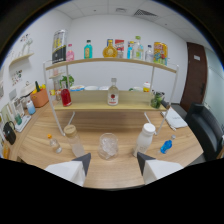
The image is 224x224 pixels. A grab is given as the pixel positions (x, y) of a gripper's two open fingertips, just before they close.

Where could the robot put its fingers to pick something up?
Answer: [[48, 145], [57, 138]]

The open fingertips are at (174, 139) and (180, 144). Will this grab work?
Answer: No

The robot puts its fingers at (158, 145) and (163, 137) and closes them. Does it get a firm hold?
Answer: No

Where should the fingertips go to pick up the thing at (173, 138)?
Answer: [[167, 138], [174, 143]]

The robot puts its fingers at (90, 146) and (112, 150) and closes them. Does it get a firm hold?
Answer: No

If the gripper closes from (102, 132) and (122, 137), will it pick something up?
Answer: No

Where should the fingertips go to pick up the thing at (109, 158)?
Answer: [[96, 146], [120, 146]]

